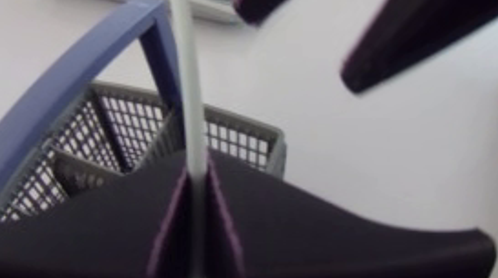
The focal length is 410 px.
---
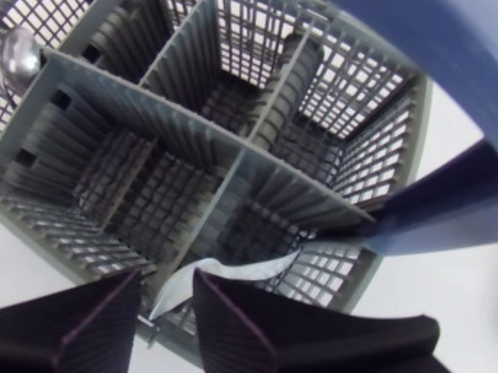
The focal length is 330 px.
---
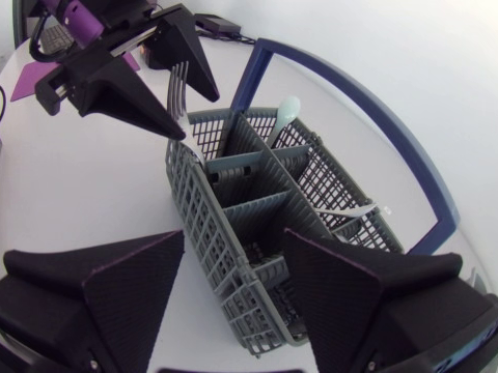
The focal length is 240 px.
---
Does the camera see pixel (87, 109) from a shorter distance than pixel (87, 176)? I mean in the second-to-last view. yes
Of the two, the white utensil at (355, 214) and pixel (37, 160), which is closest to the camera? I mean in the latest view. the white utensil at (355, 214)
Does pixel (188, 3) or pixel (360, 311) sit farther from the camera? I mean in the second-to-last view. pixel (360, 311)
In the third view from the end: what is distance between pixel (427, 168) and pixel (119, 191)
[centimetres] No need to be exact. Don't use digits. thirty-five centimetres
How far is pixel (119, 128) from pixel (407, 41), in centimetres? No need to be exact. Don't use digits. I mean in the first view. twenty-seven centimetres
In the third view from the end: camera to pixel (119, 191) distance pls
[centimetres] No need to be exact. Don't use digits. eight centimetres
